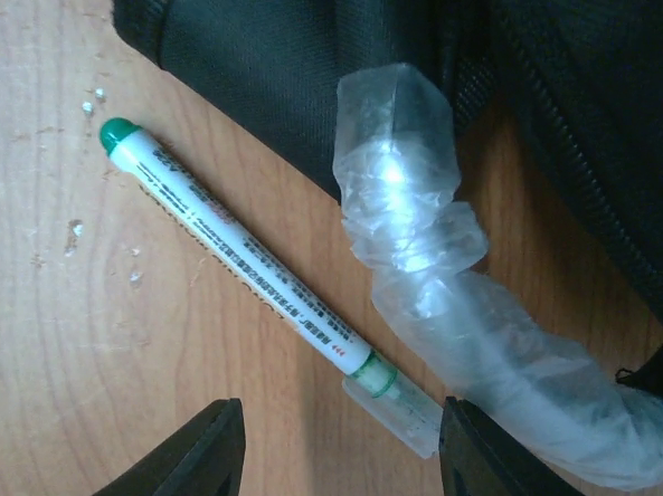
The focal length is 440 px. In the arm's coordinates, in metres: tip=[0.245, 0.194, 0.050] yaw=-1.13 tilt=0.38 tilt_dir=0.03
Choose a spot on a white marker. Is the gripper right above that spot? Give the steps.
White marker: pixel (375, 384)
Spot straight below the gripper: (322, 366)
Gap right in the image ≈ 0.015 m
Gap up in the image ≈ -0.004 m
Image right, in the arm's axes = (cos(yaw), sin(yaw)) = (cos(-1.13), sin(-1.13)) = (0.427, -0.904)
Image up, in the arm's axes = (-sin(yaw), cos(yaw)) = (0.904, 0.427)
Move = gap right × image right + gap up × image up = 0.015 × (0.427, -0.904) + (-0.004) × (0.904, 0.427) = (0.003, -0.015) m
Target = tip + move = (0.245, 0.194) + (0.003, -0.015) = (0.248, 0.179) m
Distance to move = √(0.003² + (-0.015)²) = 0.015 m
Lined up (within 0.02 m)? 0.015 < 0.02, so yes
